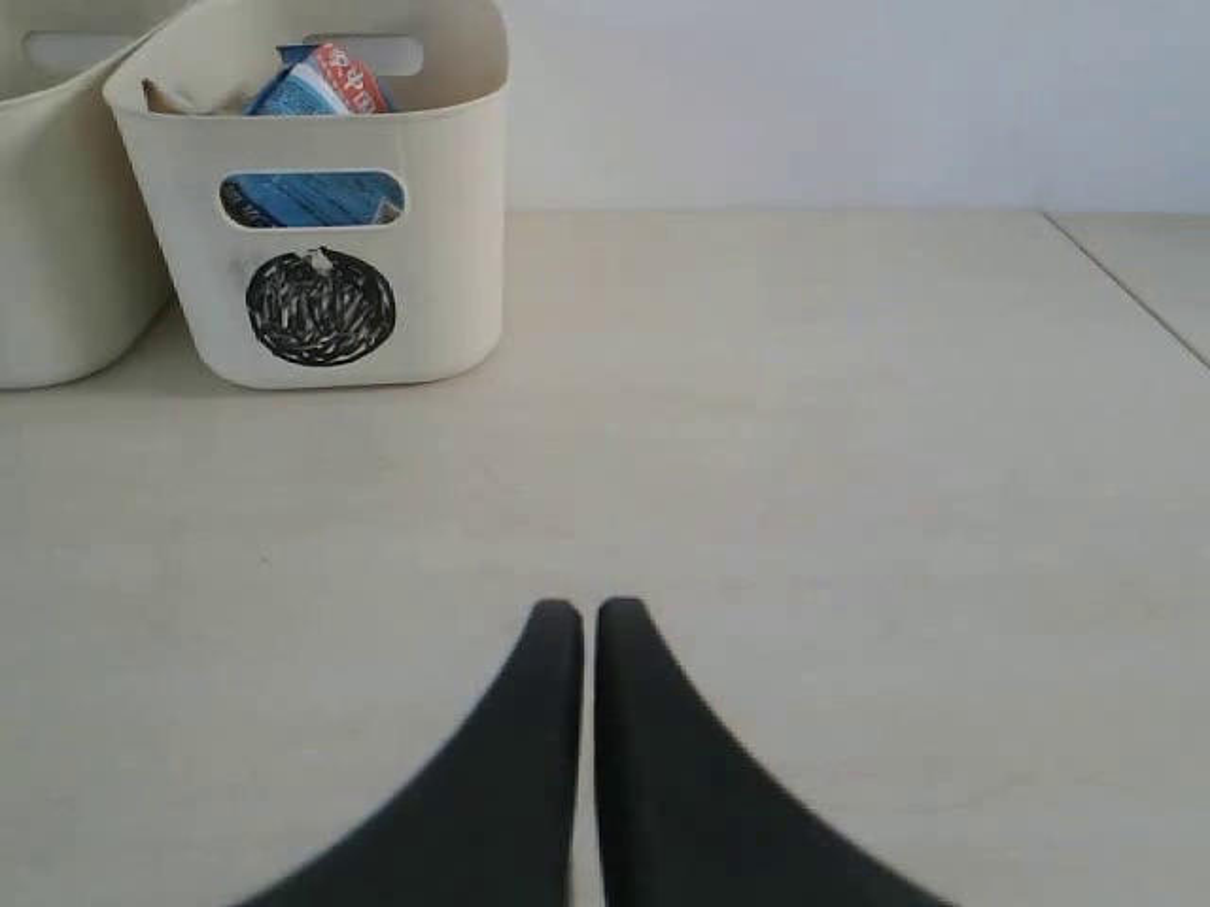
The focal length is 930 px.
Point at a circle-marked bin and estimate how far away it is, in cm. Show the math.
Pixel: (397, 303)
Endpoints: (144, 194), (503, 194)
Apparent span = 503 − 144 = 359 px
Actual span ≈ 15.8 cm
Distance from the camera = focal length × actual span ÷ apparent span = 930 × 15.8 ÷ 359 = 40.9 cm
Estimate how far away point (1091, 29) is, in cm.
59.1
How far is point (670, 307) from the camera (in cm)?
55.4
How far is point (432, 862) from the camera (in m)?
0.06
